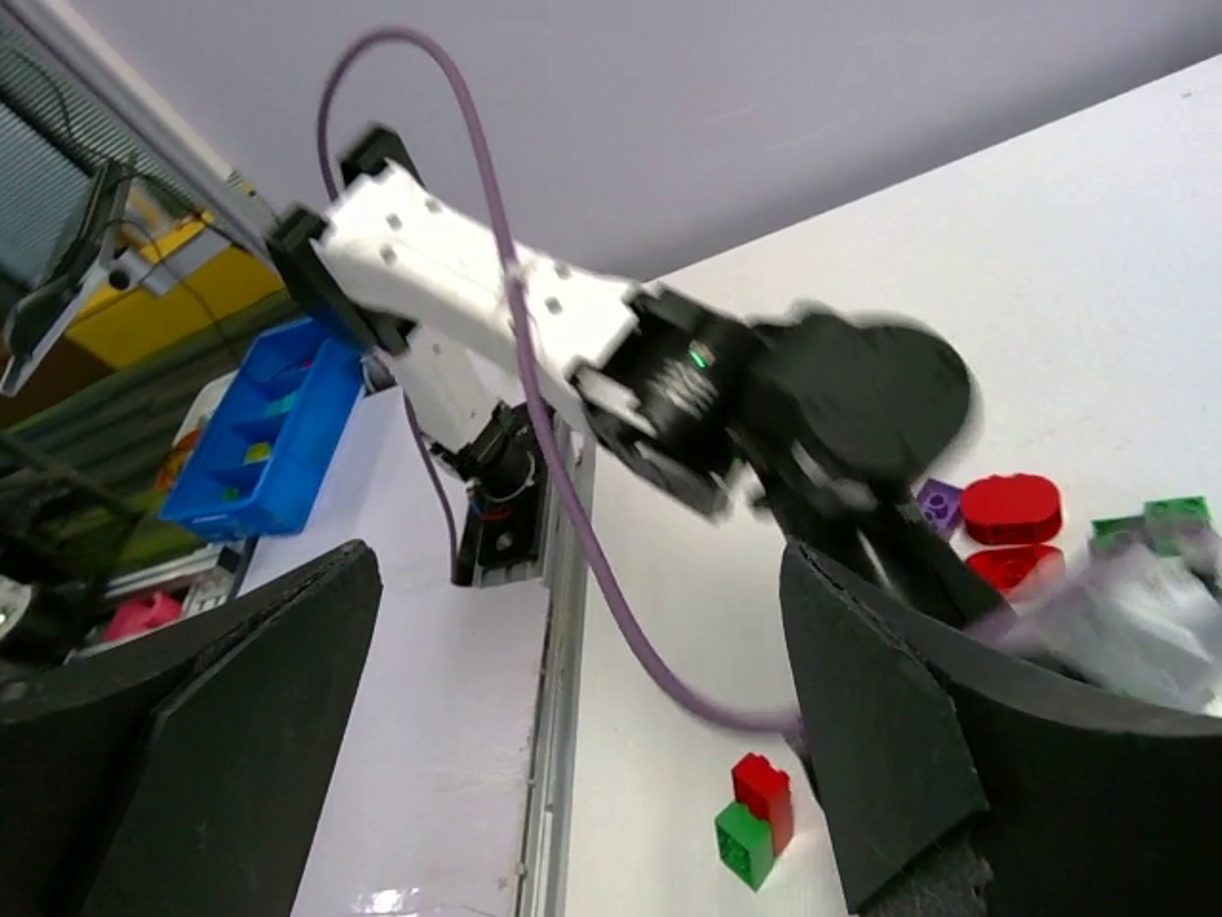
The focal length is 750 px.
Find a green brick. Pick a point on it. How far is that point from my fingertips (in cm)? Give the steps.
Where the fingertips would meet: at (579, 553), depth ≈ 14.9 cm
Green brick: at (745, 839), depth ≈ 47.1 cm
Forward = object depth - fingertip depth = 47.1 - 14.9 = 32.2 cm
Right of the fingertips ≈ 9.1 cm
Down from the fingertips ≈ 21.7 cm
Total distance = √(forward² + right² + down²) = √(32.2² + 9.1² + 21.7²) = 39.9 cm
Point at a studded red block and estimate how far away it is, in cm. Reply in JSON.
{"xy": [760, 788], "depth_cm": 46.3}
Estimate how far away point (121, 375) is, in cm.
419.8
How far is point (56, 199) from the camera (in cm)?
364.2
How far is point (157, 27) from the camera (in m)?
0.75
